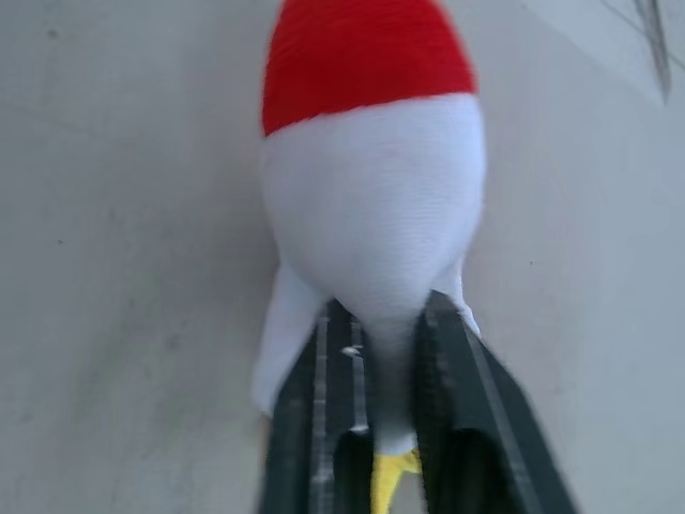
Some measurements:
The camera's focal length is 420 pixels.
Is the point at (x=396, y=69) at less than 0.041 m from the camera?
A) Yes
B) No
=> B
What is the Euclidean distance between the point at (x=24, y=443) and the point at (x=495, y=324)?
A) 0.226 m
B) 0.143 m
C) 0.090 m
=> B
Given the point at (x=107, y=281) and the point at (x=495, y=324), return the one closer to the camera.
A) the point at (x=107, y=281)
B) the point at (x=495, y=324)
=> A
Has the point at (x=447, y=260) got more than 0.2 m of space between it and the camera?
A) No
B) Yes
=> A
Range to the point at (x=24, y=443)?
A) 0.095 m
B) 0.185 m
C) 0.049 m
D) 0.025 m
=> A
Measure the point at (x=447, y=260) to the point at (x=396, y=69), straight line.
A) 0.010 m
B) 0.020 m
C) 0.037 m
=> C
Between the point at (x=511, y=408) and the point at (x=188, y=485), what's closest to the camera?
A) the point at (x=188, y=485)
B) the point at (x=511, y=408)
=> B
